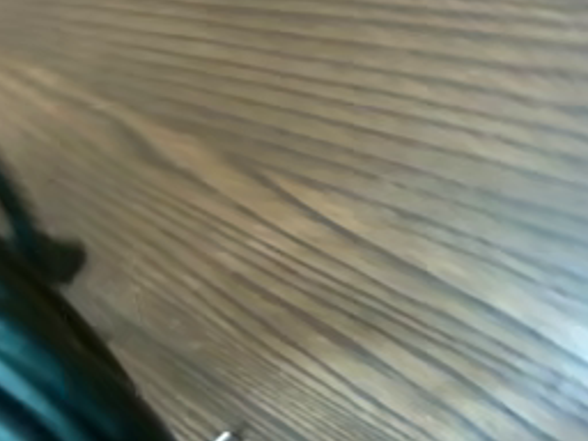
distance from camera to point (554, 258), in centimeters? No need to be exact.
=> about 22 cm
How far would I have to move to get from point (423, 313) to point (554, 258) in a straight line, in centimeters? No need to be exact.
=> about 4 cm
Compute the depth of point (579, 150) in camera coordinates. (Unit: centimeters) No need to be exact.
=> about 23 cm
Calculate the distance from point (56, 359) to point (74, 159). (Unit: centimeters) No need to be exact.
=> about 25 cm
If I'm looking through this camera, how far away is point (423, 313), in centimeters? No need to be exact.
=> about 23 cm
